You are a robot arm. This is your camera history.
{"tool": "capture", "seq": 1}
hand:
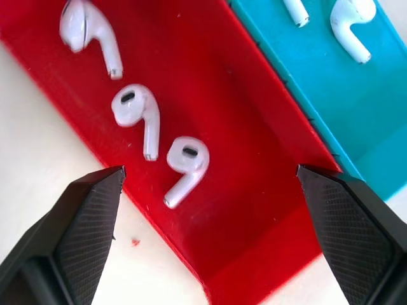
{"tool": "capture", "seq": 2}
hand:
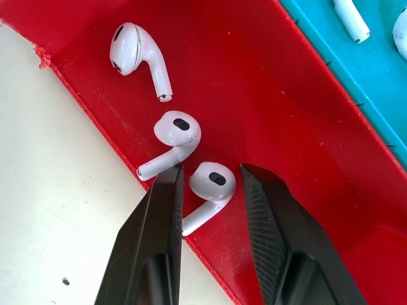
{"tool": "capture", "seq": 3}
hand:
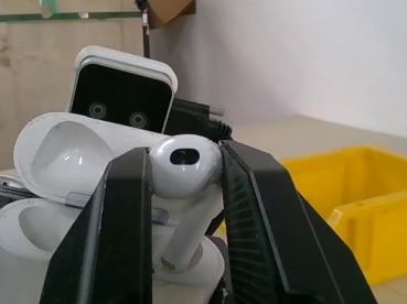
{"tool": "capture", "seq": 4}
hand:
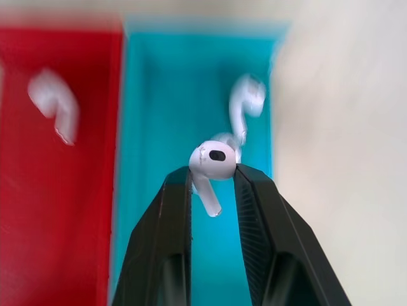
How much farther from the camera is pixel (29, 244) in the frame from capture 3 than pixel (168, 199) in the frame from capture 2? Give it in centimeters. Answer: 3.3 centimetres
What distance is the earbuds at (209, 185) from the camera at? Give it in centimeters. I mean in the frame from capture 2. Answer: 9.5 centimetres
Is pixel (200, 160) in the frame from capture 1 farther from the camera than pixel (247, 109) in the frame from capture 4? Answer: no
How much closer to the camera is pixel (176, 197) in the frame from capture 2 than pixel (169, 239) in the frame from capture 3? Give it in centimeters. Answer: 2.9 centimetres
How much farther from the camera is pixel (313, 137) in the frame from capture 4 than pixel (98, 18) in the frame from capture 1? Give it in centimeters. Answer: 6.1 centimetres
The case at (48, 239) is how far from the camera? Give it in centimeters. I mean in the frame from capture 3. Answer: 10.9 centimetres
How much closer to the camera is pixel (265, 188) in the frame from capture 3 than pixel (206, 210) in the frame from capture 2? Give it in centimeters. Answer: 2.4 centimetres
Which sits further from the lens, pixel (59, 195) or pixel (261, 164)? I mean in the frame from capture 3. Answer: pixel (59, 195)
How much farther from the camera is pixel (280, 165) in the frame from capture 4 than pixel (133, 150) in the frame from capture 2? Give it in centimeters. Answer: 9.9 centimetres
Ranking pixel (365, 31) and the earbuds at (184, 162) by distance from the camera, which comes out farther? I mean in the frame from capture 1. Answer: pixel (365, 31)
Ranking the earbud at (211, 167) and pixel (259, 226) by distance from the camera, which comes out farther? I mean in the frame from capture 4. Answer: the earbud at (211, 167)
